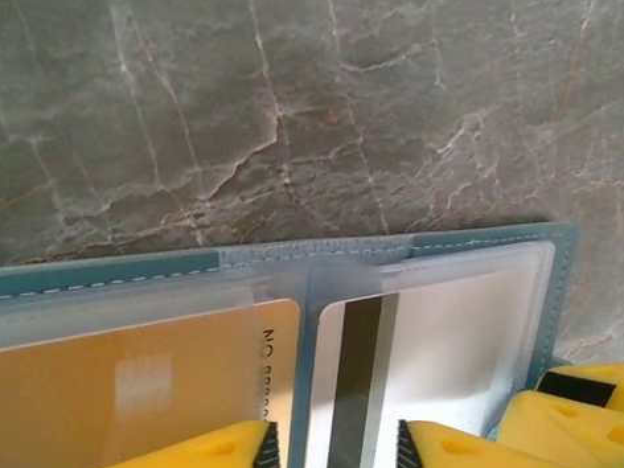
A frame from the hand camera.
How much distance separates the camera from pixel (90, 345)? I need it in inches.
3.1 in, roughly.

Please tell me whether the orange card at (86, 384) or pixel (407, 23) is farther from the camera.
That's pixel (407, 23).

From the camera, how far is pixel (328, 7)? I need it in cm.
It's about 9.0 cm away.

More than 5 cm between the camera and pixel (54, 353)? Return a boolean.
True

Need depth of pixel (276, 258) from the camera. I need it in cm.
9.6 cm.

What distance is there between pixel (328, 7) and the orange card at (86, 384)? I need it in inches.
It's about 2.8 in.

